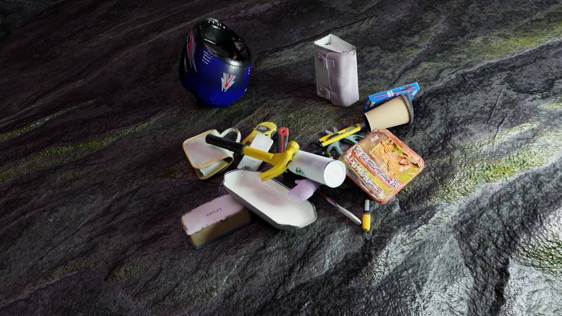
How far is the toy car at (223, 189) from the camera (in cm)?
112.7
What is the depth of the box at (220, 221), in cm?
103.7
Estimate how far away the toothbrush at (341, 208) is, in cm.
103.7
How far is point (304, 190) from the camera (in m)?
1.02
